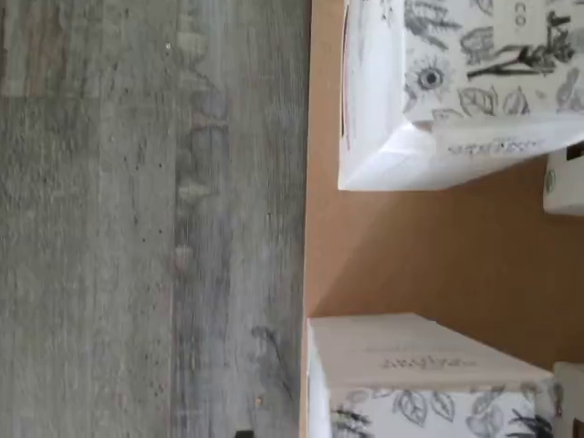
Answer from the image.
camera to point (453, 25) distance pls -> 155mm
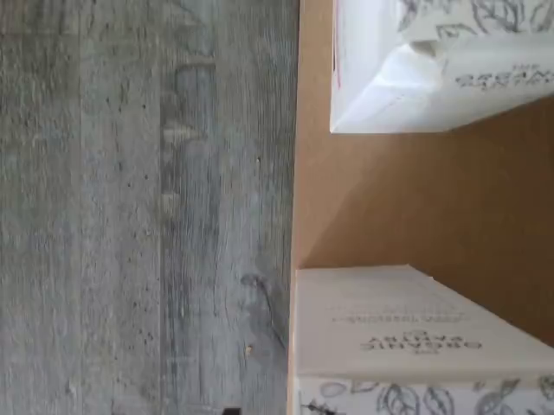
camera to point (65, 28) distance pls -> 359mm
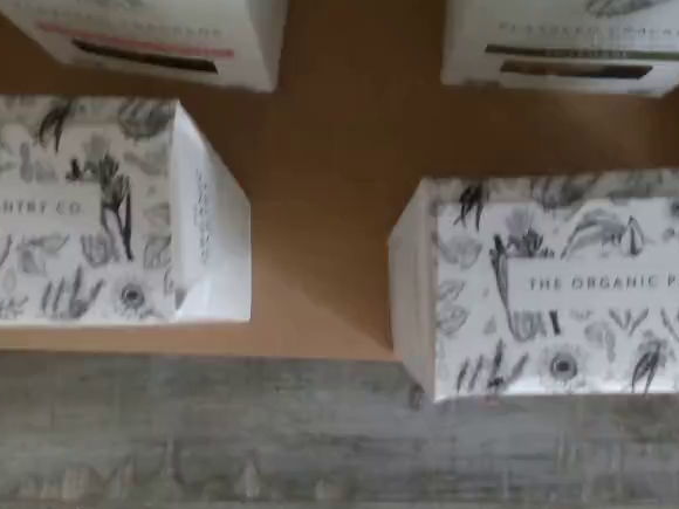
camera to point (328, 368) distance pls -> 451mm
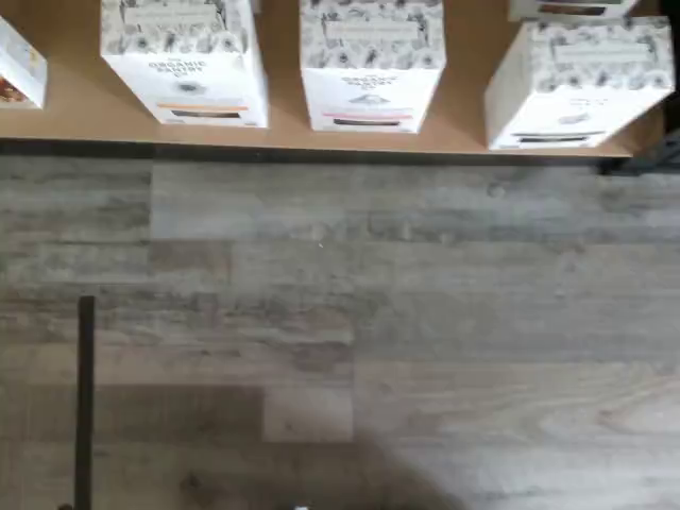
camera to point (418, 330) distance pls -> 766mm
